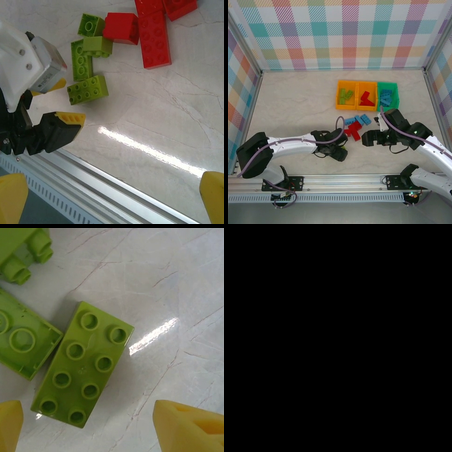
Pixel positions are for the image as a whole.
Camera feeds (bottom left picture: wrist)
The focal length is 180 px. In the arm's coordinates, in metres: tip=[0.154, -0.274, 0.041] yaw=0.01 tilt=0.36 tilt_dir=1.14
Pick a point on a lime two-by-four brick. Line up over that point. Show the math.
Lime two-by-four brick: at (82, 363)
Spot straight below the gripper: (86, 405)
Error right in the picture ≈ -0.002 m
Error up in the picture ≈ 0.023 m
Picture right, in the arm's axes = (cos(yaw), sin(yaw)) = (cos(0.01), sin(0.01)) = (1.000, 0.010)
Picture up, in the arm's axes = (-sin(yaw), cos(yaw)) = (-0.010, 1.000)
Move = error right * picture right + error up * picture up = -0.002 * (1.000, 0.010) + 0.023 * (-0.010, 1.000) = (-0.002, 0.023) m
Goal = tip + move = (0.154, -0.274) + (-0.002, 0.023) = (0.152, -0.251) m
Distance to move = sqrt((-0.002)^2 + 0.023^2) = 0.023 m
Already lined up (within 0.02 m)? 0.023 >= 0.02, so no
